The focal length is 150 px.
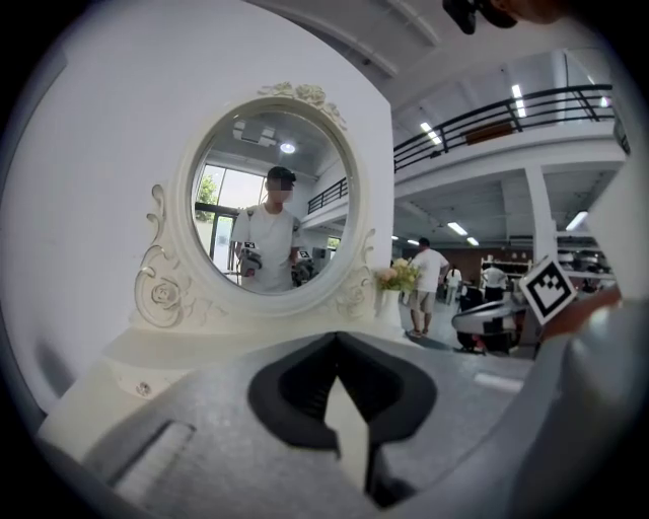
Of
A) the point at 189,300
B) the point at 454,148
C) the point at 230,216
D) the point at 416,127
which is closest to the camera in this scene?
the point at 189,300

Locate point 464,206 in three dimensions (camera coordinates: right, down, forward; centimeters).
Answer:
(333.5, -127.2, 297.7)

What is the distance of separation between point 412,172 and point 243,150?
116.30 inches

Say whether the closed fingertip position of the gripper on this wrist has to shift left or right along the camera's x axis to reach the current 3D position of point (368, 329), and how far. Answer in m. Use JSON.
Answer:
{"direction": "right", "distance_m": 0.125}

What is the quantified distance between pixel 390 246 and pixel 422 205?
12.163ft

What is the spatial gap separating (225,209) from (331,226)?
30.5 cm

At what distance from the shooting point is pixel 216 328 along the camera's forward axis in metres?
0.304

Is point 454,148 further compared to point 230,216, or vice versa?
point 454,148

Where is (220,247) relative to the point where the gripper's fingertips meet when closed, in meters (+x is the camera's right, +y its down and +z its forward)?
(-0.275, -0.077, 0.217)

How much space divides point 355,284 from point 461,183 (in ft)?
8.674

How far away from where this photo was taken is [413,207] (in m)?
3.424

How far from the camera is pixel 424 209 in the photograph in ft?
11.912

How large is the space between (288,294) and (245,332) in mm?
152

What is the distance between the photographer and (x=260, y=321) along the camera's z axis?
360 millimetres

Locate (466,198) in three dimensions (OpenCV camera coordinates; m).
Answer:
(3.052, -1.329, 2.628)

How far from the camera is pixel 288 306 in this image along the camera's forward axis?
15.48 inches

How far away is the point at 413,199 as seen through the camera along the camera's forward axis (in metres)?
2.788

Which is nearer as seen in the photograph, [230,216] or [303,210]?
[230,216]

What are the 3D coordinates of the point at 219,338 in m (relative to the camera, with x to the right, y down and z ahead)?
(-0.266, 0.194, 0.297)

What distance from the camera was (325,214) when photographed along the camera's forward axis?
0.474 m

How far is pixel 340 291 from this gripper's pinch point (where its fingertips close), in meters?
0.375

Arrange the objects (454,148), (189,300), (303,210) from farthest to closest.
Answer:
(454,148)
(303,210)
(189,300)

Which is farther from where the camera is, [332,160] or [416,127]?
[416,127]

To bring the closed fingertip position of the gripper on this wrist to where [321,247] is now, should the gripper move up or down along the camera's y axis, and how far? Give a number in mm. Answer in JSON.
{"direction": "up", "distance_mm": 83}

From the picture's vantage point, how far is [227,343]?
291 mm

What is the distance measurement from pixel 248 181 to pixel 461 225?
229.08 inches

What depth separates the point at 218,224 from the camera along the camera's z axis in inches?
12.83
